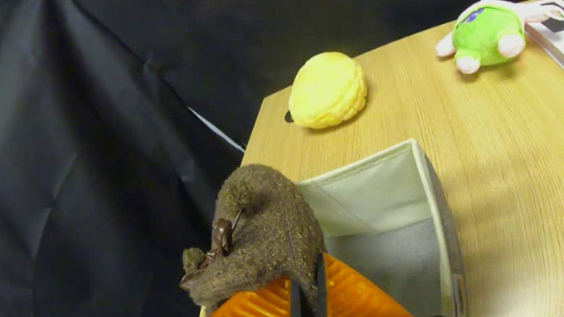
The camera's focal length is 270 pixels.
In camera coordinates, the point at x=397, y=171 has a depth of 20.5 cm.
The depth of the fuzzy brown shoe located at x=268, y=232 is 13.5 cm.
From where the picture was taken, the light wood-grain worktop located at x=535, y=182 is about 21.3 cm away.
Comparing the point at x=226, y=45 and the point at x=425, y=219, the smaller distance from the camera belongs to the point at x=425, y=219.
